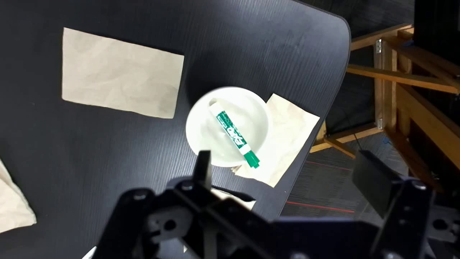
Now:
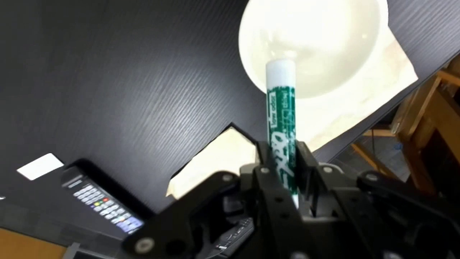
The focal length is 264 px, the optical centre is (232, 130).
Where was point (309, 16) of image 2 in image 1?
[230, 110]
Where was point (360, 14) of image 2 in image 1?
[256, 103]
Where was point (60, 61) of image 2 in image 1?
[89, 183]
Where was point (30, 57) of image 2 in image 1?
[70, 188]
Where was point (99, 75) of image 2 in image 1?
[114, 184]
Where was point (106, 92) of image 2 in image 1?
[121, 193]
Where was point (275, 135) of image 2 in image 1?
hidden
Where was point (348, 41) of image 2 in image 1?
[258, 116]
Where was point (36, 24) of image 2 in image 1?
[70, 168]
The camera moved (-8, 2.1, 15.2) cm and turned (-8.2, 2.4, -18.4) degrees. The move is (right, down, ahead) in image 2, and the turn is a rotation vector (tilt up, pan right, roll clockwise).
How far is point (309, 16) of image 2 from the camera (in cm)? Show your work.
In image 1: (230, 110)
Lens distortion: small
Without the rotation = (230, 110) rotated by (8.2, -2.4, 18.4) degrees = (232, 71)
Shift in x = 232 - 309 = -77 px
Pixels from centre = 232 - 232 = 0 px
Depth = (focal length · move right - pixels from centre · move ahead) / shift = (264 · (-8) - 0 · 15.2) / (-77) = (-2112 - 0) / (-77) = -2112 / (-77) = 27.4 cm
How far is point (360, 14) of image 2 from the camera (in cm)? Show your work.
In image 1: (256, 103)
Lens distortion: small
Without the rotation = (256, 103) rotated by (8.2, -2.4, 18.4) degrees = (259, 72)
Shift in x = 259 - 360 = -101 px
Pixels from centre = 259 - 232 = 27 px
Depth = (focal length · move right - pixels from centre · move ahead) / shift = (264 · (-8) - 27 · 15.2) / (-101) = (-2112 - 410.4) / (-101) = -2522.4 / (-101) = 25.0 cm
